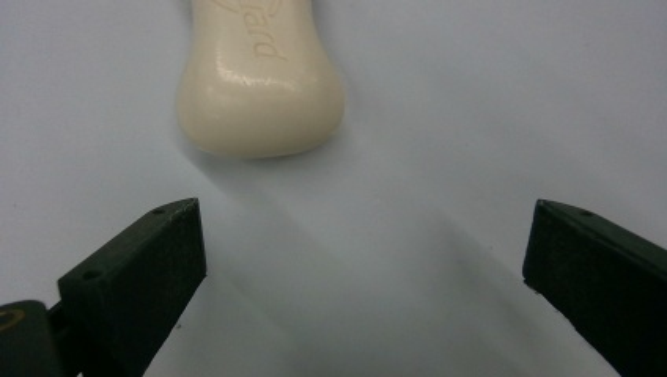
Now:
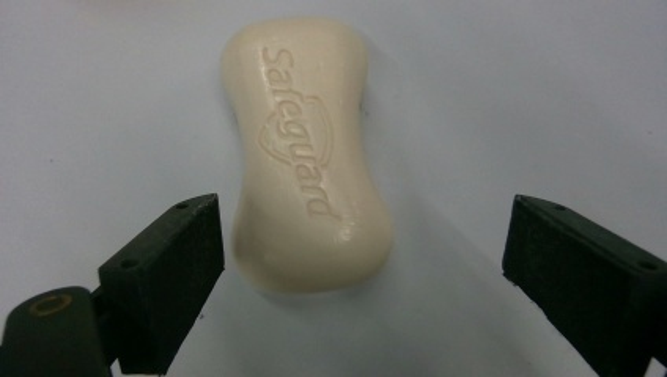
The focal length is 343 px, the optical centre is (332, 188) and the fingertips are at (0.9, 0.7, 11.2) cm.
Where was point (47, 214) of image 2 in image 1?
out of view
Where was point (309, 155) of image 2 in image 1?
[257, 6]
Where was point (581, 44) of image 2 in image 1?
out of view
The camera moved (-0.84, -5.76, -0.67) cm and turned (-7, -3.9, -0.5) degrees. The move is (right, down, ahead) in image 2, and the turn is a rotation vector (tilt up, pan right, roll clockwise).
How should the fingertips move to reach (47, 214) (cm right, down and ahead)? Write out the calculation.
Same point in image 1: out of view, so can't triangulate
Depth ~ 12.5 cm
Right of the camera = (x - centre x) * depth / focal length = (47 - 332) * 12.5 / 343 = -10.4 cm
Down from the camera = (y - centre y) * depth / focal length = (214 - 188) * 12.5 / 343 = 0.9 cm
From the fingertips = (right, down, depth) - fingertips = (-10.4, 0.9, 12.5) - (0.9, 0.7, 11.2) = (-11.3, 0.2, 1.3) cm
Between the fingers? no
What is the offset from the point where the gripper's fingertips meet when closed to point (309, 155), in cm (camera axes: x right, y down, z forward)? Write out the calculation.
Same point in image 1: (257, 6)
Lens distortion: small
Without the rotation = (257, 6) rotated by (7, 3.9, 0.5) degrees = (278, -49)
Shift in y = -49 - 155 = -204 px
Pixels from centre = -49 - 188 = -237 px
Depth = (focal length * move down - pixels from centre * move ahead) / shift = (343 * (-5.76) - (-237) * (-0.67)) / (-204) = (-1975.68 - 158.79) / (-204) = -2134.47 / (-204) = 10.5 cm
Right of the camera = (x - centre x) * depth / focal length = (309 - 332) * 10.5 / 343 = -0.7 cm
Down from the camera = (y - centre y) * depth / focal length = (155 - 188) * 10.5 / 343 = -1.0 cm
From the fingertips = (right, down, depth) - fingertips = (-0.7, -1.0, 10.5) - (0.9, 0.7, 11.2) = (-1.6, -1.7, -0.7) cm
Between the fingers? maybe
